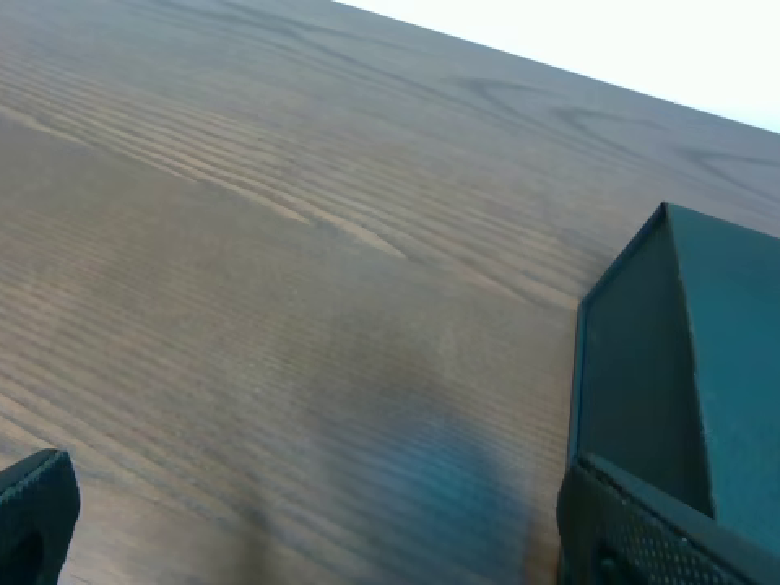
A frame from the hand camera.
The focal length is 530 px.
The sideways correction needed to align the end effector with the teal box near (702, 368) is 13.4 cm to the right.
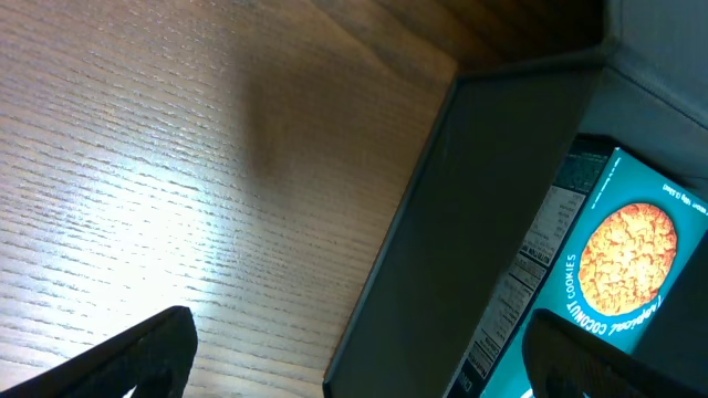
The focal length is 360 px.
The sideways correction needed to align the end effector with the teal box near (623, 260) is 12.8 cm to the right.
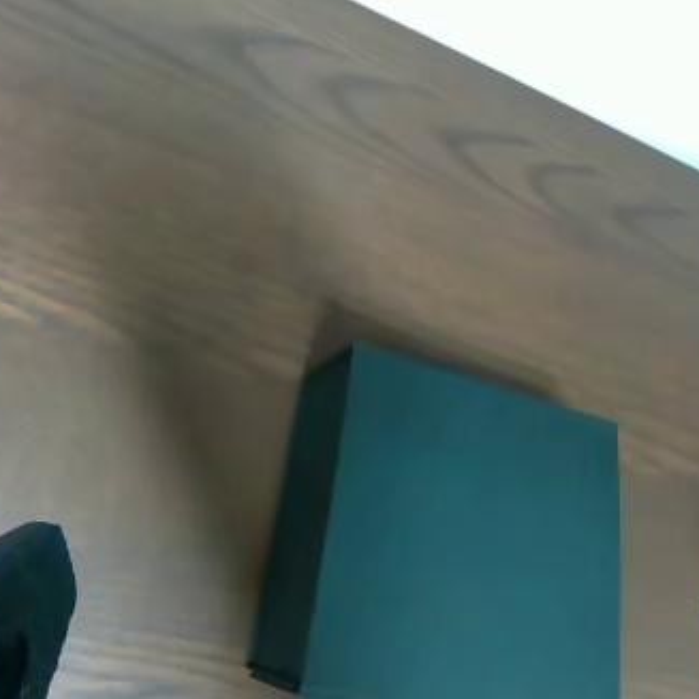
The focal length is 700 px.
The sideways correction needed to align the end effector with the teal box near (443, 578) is 3.2 cm to the right.
